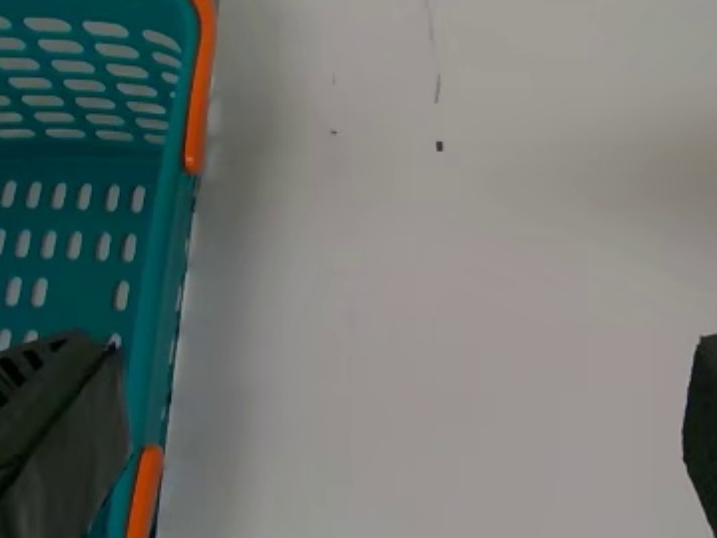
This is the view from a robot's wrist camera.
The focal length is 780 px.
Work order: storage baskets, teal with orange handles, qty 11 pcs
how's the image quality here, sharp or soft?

Soft and a bit blurry

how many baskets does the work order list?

The work order lists 11 pcs.

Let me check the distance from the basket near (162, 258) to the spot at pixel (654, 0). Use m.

0.318 m.

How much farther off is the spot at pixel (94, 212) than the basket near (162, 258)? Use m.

0.237 m.

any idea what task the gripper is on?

It's not clear, but the gripper is over a pale surface beside a slotted container, so it may be a pick-and-place job.

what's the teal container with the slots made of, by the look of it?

Plastic

